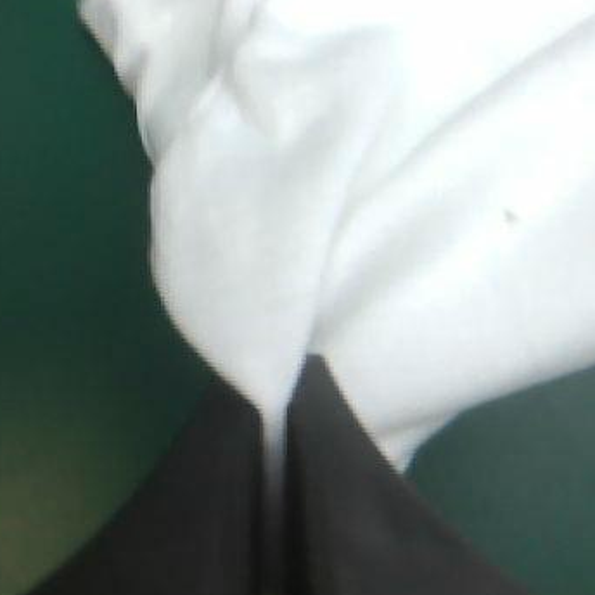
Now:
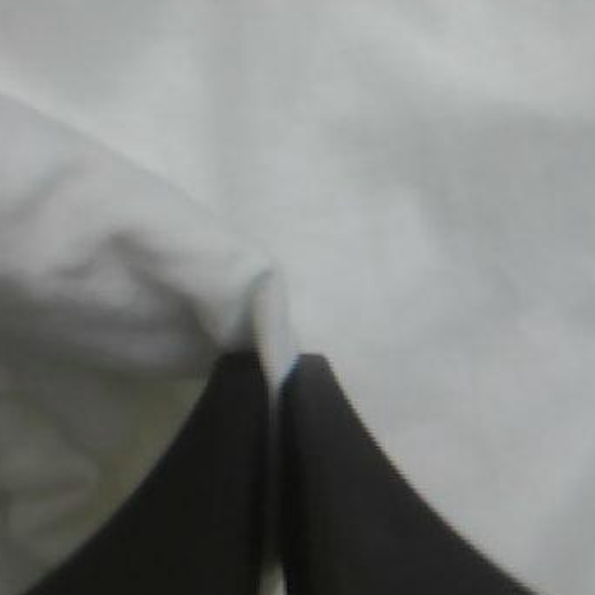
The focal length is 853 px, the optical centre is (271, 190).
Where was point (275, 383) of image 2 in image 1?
on the gripper
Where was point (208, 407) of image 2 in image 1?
on the gripper
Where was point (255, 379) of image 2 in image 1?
on the gripper
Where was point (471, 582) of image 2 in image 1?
on the gripper
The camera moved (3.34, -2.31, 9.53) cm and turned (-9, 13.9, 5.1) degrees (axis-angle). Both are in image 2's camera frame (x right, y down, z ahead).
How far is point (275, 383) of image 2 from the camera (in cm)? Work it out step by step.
In image 1: it moves with the camera, so can't triangulate
Depth by eye ≈ 10.6 cm
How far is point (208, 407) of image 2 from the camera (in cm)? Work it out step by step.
In image 1: it moves with the camera, so can't triangulate
Depth by eye ≈ 9.9 cm
